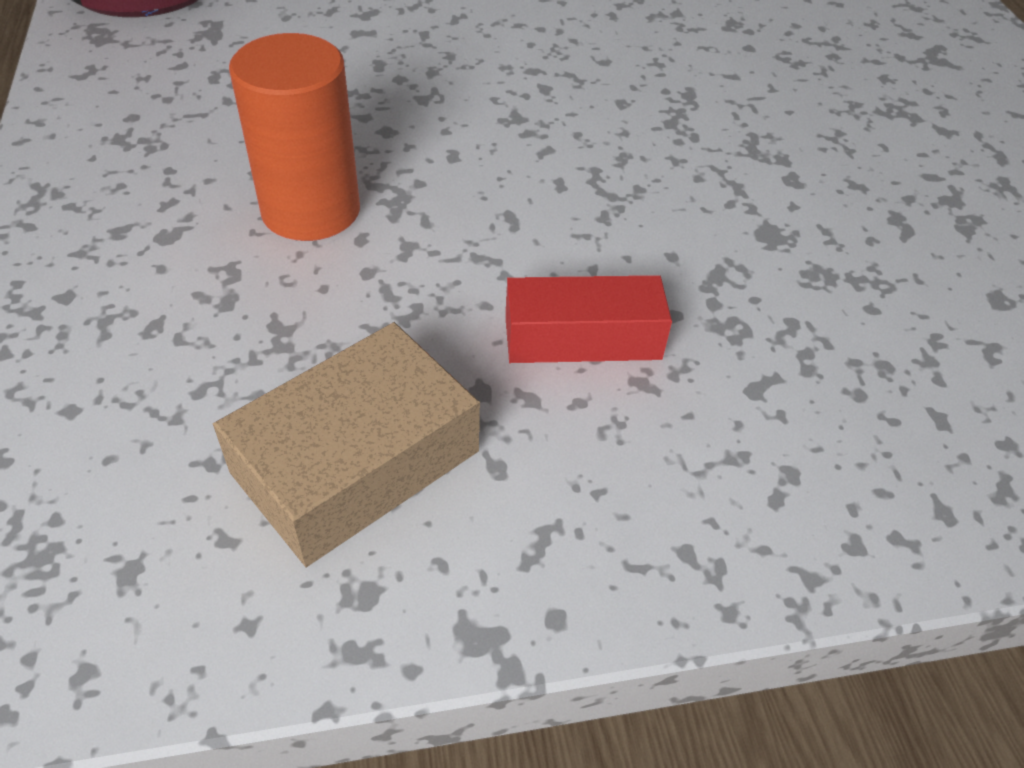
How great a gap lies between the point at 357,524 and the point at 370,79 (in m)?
0.241

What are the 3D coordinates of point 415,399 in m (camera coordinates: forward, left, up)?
(0.264, 0.028, -0.005)

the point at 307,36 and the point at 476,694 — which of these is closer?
the point at 476,694

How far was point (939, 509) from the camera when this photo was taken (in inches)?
10.96

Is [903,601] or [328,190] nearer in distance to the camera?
[903,601]

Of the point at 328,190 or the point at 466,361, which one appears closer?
the point at 466,361

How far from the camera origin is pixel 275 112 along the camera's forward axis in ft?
0.989

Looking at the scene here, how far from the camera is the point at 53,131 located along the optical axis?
0.384m

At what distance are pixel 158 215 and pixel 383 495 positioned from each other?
0.167 meters

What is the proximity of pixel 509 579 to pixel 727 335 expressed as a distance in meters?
0.125

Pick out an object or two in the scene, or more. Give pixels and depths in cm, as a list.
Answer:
- box [349,440]: 25.4 cm
- cylinder [297,134]: 30.8 cm

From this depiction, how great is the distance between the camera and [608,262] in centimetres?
34.5

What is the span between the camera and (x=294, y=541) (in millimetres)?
249

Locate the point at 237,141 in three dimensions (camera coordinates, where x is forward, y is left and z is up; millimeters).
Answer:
(384, 116, 103)

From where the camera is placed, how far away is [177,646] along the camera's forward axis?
24.1 cm

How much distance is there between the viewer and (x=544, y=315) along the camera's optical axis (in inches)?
11.70

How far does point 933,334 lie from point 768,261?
0.212 feet

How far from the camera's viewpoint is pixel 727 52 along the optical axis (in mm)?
447
